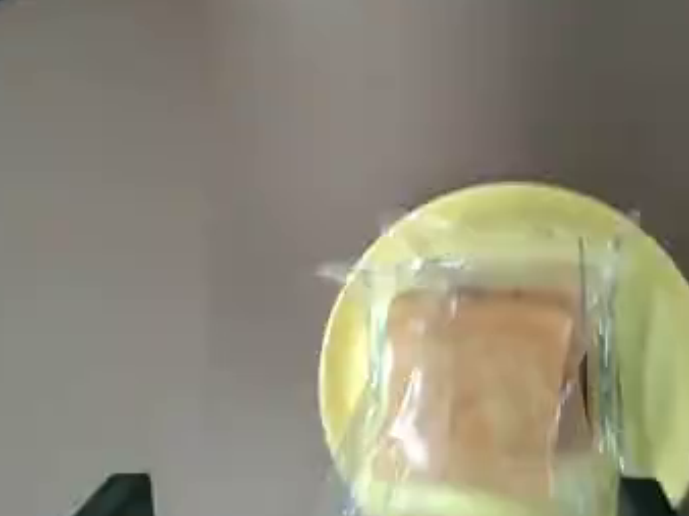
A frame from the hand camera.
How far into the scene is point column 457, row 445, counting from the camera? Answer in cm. Roughly 31.4 cm
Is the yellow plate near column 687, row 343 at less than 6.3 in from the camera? No
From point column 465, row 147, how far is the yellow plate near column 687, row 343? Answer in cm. Roughly 14.6 cm
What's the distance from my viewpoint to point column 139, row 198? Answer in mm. Roughly 434 mm
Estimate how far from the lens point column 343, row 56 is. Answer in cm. Roughly 42.0 cm
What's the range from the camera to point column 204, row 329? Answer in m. Roughly 0.421 m
